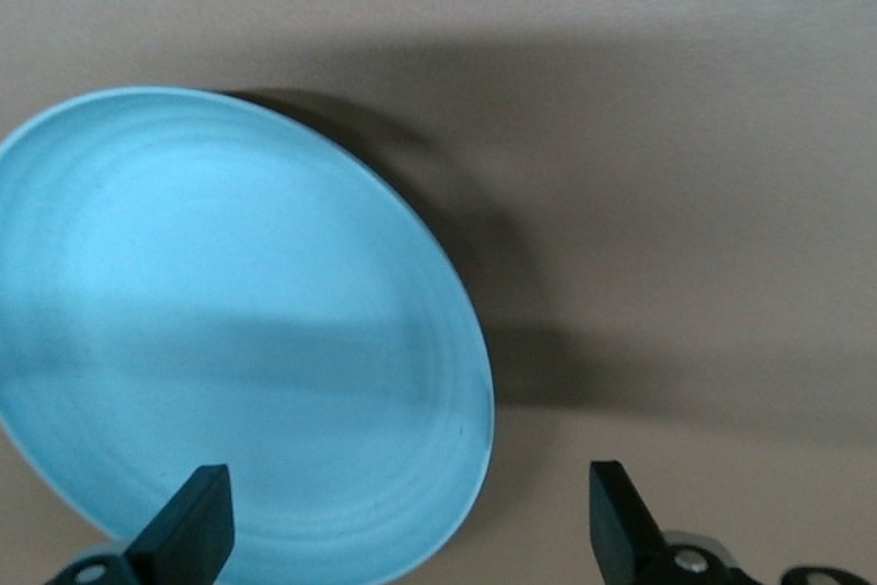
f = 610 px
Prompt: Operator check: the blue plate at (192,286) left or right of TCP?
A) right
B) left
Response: B

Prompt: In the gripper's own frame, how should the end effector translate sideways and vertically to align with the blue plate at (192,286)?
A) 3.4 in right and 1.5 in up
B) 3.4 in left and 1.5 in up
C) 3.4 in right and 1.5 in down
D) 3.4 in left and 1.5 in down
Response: B

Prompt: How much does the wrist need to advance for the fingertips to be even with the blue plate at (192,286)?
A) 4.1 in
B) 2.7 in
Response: B

